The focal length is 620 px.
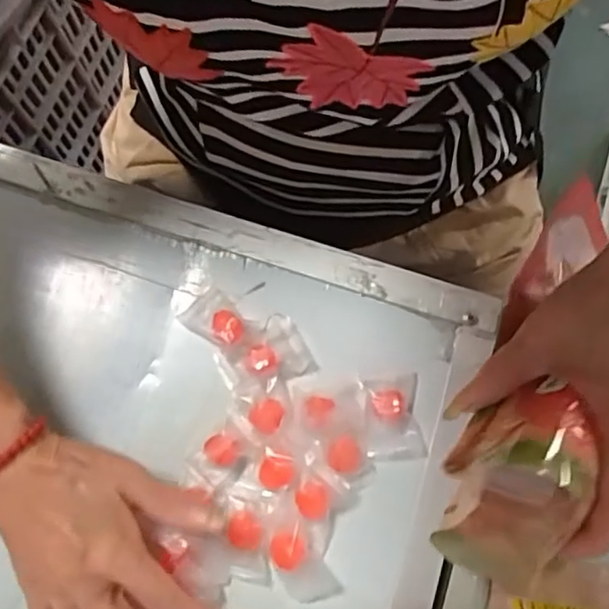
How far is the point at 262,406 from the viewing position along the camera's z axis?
0.381m

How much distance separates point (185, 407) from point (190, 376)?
2.1cm

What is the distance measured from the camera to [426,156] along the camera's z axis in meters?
0.416

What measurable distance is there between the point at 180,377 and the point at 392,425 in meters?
0.140

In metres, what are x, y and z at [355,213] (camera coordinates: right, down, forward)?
(0.039, -0.069, 0.470)

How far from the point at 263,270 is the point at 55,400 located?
0.518 feet

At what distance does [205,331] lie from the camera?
39.8 centimetres

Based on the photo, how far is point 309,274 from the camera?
1.361 feet

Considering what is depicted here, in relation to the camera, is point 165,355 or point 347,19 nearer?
point 347,19

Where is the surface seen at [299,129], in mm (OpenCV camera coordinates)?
(-3, -108, 380)

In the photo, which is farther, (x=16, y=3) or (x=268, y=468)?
(x=16, y=3)

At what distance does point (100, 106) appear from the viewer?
103.7 cm

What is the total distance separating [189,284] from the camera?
0.412 meters

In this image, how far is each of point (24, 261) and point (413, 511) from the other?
30.5cm

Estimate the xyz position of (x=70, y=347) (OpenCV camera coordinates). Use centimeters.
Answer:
(-15.4, 2.8, 40.4)

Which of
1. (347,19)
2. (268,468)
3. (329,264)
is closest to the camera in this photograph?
(347,19)

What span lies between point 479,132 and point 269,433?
247 mm

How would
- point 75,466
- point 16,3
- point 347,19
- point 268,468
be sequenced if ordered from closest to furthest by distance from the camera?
point 347,19, point 75,466, point 268,468, point 16,3

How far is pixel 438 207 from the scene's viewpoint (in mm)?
482

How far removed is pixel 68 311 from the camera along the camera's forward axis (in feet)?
1.345

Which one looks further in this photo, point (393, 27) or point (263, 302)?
point (263, 302)

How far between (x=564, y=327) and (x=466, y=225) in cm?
25.8

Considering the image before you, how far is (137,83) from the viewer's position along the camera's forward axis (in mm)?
480
